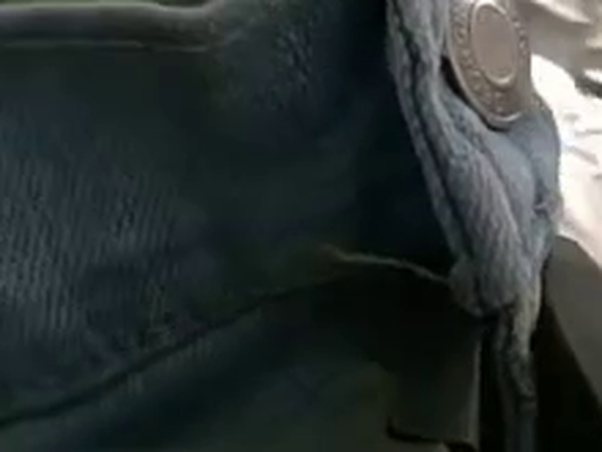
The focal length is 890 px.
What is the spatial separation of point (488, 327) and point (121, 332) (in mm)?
42

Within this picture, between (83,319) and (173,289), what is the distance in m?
0.01

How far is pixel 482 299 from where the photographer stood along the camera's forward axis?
0.09m

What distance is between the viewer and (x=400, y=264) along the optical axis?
9.5 centimetres

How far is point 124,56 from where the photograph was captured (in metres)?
0.09

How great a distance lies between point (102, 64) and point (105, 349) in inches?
1.26

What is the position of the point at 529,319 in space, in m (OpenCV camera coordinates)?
(0.022, 0.009, 0.086)

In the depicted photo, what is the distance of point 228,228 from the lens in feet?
0.33

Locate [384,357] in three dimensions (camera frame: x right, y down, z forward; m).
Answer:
(0.007, 0.010, 0.073)

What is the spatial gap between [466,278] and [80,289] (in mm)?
43

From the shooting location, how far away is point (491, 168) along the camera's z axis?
0.09 m

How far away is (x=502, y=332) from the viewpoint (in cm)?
8.6

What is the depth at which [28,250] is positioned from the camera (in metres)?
0.10

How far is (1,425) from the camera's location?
0.11m
